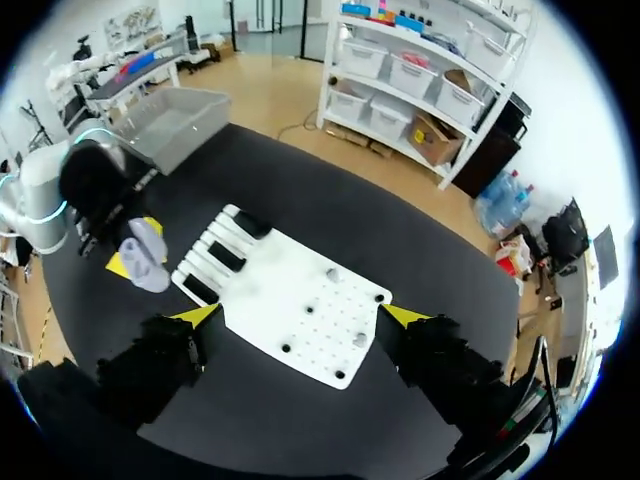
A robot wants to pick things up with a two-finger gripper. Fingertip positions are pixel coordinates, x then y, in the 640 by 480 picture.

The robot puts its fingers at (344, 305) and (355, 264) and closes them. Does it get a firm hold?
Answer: No

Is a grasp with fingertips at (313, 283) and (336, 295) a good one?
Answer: No

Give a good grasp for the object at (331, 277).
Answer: [[319, 269], [341, 285]]

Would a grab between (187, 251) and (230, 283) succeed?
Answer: No

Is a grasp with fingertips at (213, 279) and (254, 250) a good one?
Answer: Yes

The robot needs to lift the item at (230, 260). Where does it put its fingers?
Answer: [[221, 273], [238, 249]]

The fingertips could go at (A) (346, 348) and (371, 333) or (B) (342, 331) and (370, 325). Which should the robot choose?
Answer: A

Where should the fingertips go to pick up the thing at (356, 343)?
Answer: [[341, 343], [374, 338]]

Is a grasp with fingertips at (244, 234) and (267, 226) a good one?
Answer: No

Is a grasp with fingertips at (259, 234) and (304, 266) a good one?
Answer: No

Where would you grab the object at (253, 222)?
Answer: [[243, 241], [263, 218]]

